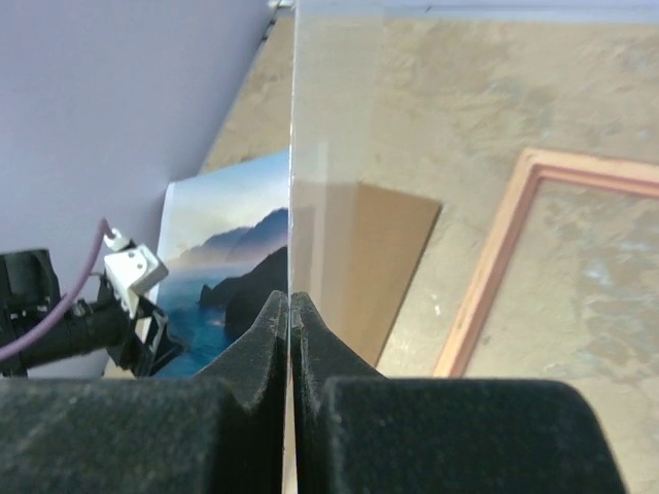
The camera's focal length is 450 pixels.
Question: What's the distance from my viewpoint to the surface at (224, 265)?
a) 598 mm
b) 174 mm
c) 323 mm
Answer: a) 598 mm

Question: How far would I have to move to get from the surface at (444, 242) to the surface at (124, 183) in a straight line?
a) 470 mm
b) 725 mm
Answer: a) 470 mm

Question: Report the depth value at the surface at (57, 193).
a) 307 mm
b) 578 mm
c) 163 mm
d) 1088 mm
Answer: b) 578 mm

